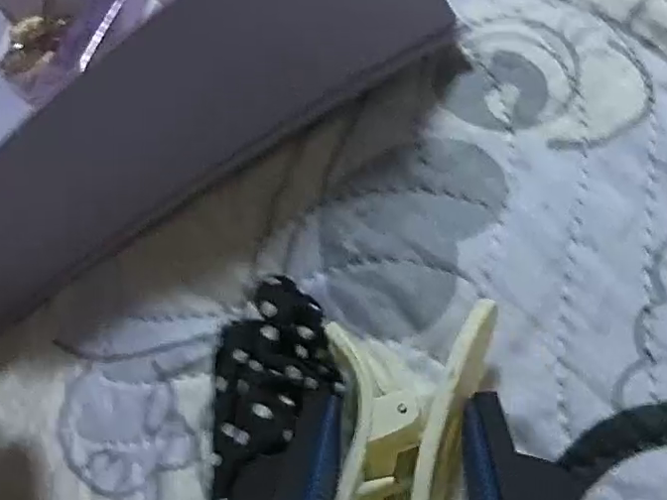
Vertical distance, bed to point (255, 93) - 0.9 in
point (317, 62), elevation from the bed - 0.9 in
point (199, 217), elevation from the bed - 0.0 in
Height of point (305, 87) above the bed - 0.7 in
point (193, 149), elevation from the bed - 0.7 in
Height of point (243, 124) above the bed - 0.6 in
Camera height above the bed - 5.2 in
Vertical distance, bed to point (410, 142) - 0.0 in
